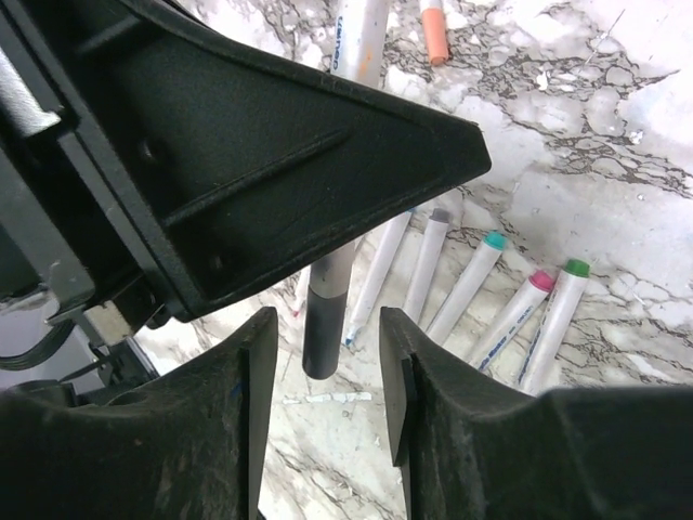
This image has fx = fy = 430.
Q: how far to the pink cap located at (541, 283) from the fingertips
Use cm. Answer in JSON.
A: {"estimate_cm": 13.2}
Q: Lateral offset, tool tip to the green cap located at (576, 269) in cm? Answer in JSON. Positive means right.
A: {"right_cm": 12.2}
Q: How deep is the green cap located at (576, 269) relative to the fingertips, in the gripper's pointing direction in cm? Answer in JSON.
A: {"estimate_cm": 5.0}
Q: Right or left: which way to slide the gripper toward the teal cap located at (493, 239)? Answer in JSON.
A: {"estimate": "right"}
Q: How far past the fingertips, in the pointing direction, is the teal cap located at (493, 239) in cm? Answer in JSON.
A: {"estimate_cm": 7.9}
